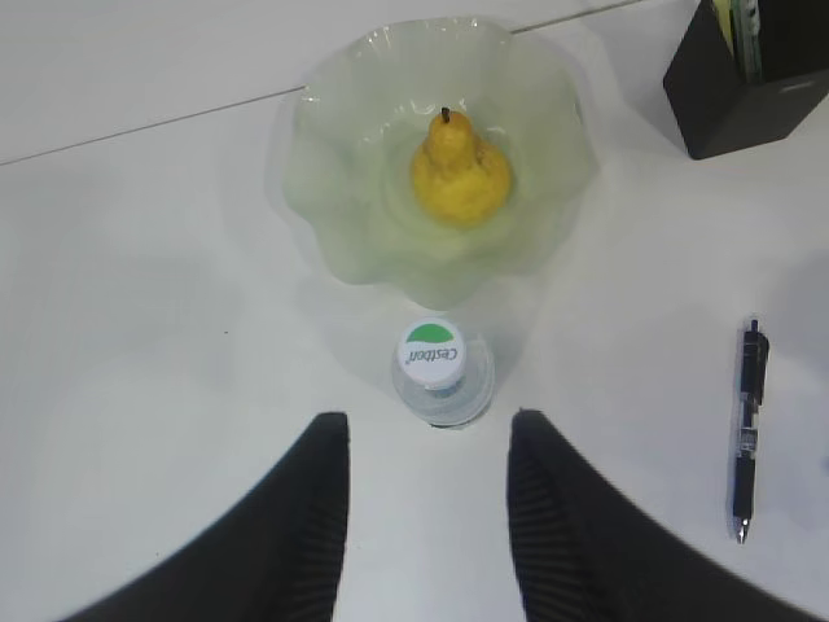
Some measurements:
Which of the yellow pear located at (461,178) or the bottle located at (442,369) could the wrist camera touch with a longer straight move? the yellow pear
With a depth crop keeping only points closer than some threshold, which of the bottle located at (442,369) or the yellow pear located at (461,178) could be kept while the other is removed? the bottle
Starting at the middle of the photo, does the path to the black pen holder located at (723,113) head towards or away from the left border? away from
